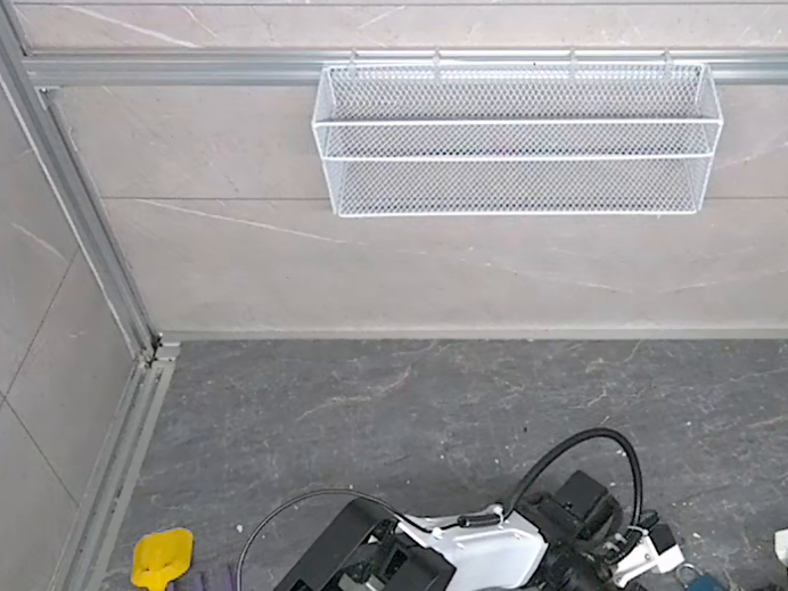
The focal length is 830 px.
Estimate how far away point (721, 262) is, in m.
1.172
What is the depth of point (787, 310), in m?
1.240
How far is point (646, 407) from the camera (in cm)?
115.5
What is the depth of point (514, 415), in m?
1.145
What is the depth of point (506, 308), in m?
1.231
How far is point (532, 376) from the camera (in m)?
1.188
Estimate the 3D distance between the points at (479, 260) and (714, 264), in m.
0.333
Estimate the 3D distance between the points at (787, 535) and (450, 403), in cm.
49.0
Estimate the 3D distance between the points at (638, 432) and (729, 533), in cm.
18.5
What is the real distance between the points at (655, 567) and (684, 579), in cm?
10.5
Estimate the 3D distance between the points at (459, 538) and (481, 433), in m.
0.488
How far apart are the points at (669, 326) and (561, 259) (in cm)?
21.4
